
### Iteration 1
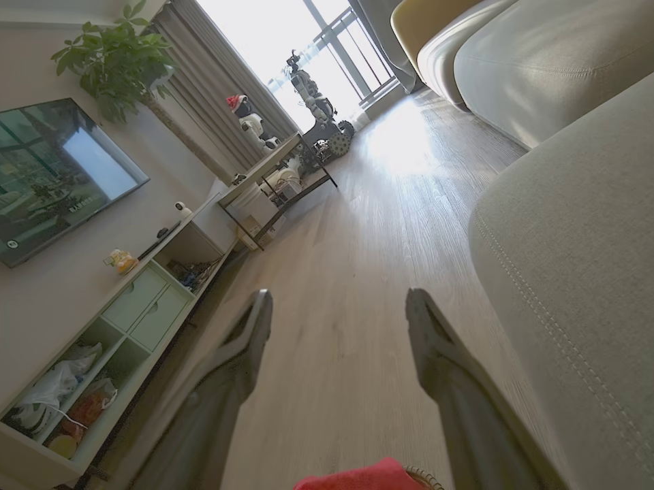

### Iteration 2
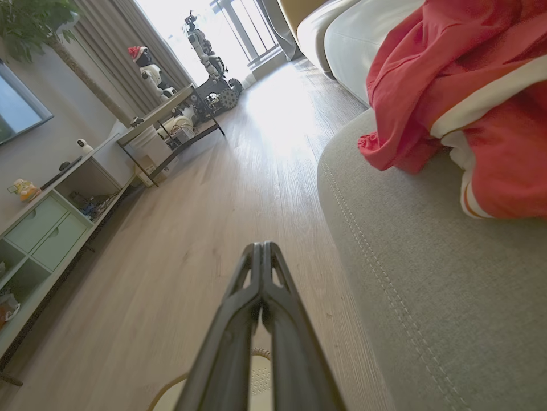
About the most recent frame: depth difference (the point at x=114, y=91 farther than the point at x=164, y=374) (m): 2.33
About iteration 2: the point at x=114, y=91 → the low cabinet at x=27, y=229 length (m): 2.22
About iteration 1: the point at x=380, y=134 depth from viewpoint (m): 2.72
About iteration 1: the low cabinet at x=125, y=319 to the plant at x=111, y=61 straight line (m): 2.12
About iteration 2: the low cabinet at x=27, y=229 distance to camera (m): 1.43
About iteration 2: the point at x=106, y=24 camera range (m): 3.02
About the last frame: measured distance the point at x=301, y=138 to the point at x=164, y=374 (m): 1.12
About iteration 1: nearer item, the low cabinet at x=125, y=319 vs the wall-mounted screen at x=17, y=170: low cabinet
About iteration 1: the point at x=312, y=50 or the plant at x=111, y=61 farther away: point at x=312, y=50
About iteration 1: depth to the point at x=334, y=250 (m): 1.55
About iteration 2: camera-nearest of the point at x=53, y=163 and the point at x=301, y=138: point at x=301, y=138
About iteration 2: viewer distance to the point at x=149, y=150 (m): 2.25
